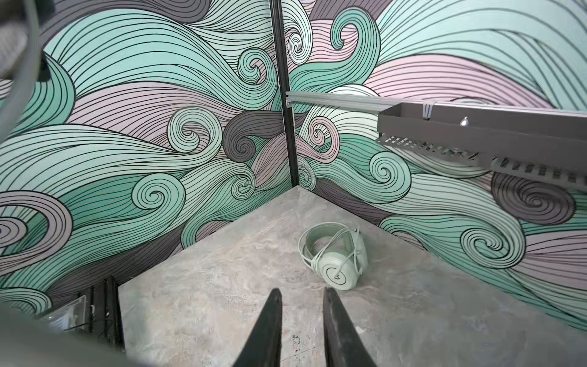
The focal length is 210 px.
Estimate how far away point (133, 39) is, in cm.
52.5
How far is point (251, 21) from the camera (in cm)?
70.2
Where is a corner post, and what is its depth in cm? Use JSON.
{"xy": [290, 143], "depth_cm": 94.9}
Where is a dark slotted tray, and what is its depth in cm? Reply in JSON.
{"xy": [476, 133], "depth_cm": 32.5}
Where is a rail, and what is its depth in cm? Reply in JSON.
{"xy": [333, 100], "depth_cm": 66.8}
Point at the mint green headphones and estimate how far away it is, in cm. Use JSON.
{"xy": [333, 258], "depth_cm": 50.3}
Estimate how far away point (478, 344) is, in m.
0.417
